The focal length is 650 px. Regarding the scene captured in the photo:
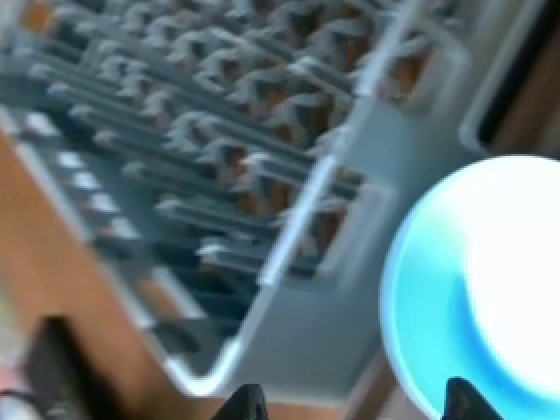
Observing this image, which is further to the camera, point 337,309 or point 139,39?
point 139,39

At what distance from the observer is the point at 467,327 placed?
31.6 centimetres

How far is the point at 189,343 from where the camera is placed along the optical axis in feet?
1.171

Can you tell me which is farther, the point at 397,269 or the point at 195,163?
the point at 195,163

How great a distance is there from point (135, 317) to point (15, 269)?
17.11 inches

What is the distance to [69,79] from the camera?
2.115 ft

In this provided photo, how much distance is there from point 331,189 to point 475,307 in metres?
0.098

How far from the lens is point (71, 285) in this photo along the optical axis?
2.116 feet

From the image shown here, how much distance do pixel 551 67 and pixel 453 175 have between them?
8.1cm

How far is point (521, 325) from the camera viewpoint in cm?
29.9

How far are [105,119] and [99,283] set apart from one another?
5.84 inches

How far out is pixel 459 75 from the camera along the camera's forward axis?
295 mm

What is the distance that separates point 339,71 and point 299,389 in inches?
7.85

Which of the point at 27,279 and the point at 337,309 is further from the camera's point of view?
the point at 27,279

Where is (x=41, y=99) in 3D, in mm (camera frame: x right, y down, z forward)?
(-224, -106, 636)

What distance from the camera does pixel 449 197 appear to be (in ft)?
0.958

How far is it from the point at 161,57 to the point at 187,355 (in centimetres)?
32.1

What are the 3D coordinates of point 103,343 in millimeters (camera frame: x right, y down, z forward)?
(-151, 115, 579)

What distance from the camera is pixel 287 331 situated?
1.013 ft

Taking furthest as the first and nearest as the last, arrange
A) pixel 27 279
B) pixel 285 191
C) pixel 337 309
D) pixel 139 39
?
pixel 27 279 → pixel 139 39 → pixel 285 191 → pixel 337 309

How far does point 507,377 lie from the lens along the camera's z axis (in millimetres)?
300

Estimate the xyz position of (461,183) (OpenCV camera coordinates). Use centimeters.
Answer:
(8.2, -1.2, 28.6)

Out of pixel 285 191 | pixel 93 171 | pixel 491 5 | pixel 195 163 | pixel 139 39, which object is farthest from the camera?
pixel 139 39
